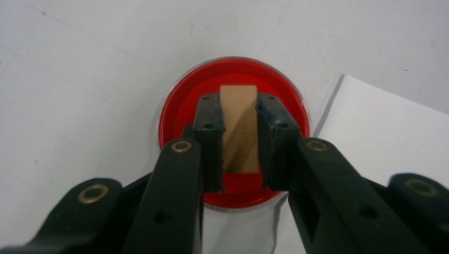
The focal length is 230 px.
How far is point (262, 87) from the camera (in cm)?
12.1
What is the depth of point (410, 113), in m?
0.13
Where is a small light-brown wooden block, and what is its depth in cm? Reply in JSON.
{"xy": [237, 95], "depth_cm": 10.1}
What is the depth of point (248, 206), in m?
0.11
